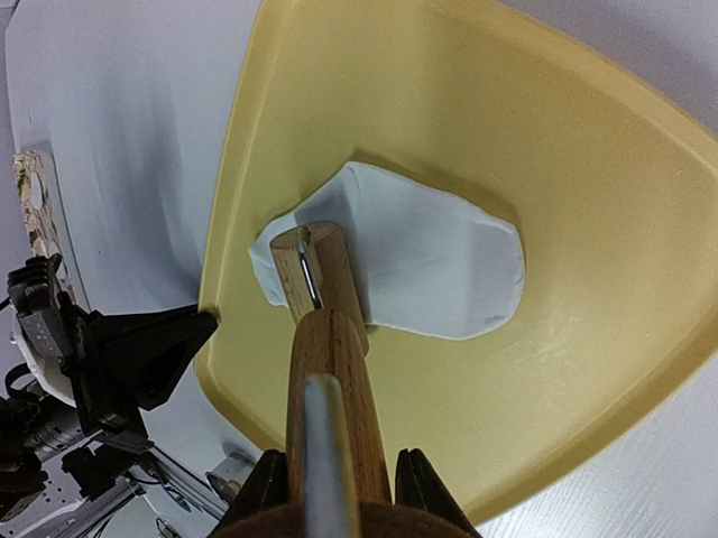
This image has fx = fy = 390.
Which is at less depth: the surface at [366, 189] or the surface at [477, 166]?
the surface at [477, 166]
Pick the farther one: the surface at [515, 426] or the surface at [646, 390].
the surface at [515, 426]
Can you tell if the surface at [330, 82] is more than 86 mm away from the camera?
yes
